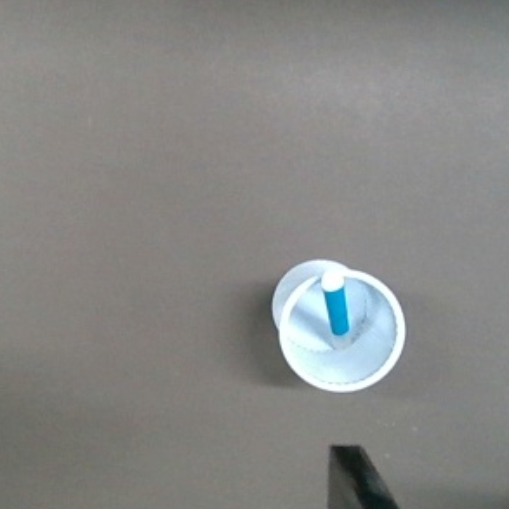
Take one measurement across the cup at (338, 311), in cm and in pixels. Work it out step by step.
Real size ≈ 9.6 cm
Opposite edges: (338, 264), (338, 391)
Apparent size = 391 − 264 = 127 px
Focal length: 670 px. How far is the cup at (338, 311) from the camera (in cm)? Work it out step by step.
Distance from the camera = focal length × real size ÷ apparent size = 670 × 9.6 ÷ 127 = 50.6 cm
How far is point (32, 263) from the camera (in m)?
0.60
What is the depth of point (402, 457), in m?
0.59
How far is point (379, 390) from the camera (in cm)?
59.0
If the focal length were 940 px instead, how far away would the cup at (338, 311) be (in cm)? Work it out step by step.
Distance from the camera = focal length × real size ÷ apparent size = 940 × 9.6 ÷ 127 = 71.1 cm
